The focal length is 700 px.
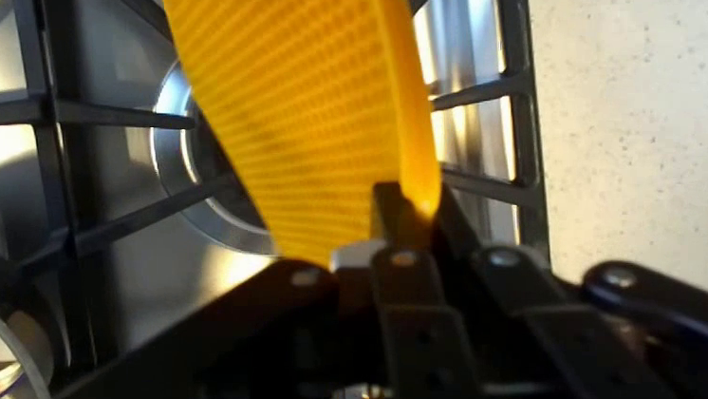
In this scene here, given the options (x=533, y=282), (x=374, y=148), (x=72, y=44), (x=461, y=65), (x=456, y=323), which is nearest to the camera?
(x=456, y=323)

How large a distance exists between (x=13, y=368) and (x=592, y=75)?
400 millimetres

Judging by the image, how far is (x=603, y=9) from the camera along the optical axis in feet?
1.58

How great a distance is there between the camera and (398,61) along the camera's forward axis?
0.533ft

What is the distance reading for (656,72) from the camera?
50.0 centimetres

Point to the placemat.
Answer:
[287,66]

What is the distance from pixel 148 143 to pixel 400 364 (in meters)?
0.36

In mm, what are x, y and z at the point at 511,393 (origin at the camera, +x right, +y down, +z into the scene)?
(22, 27, 102)

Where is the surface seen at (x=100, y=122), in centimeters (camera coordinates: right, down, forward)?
(-13.4, -4.1, 35.4)

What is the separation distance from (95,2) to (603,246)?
0.37m

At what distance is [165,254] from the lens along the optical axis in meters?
0.44

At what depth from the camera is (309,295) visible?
0.393ft

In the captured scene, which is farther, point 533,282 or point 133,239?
point 133,239

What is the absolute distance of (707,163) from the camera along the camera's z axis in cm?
52.1

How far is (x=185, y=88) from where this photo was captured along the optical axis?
0.41 meters

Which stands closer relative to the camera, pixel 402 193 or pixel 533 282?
pixel 533 282

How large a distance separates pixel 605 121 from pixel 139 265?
32.8 centimetres

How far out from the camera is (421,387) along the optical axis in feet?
0.30
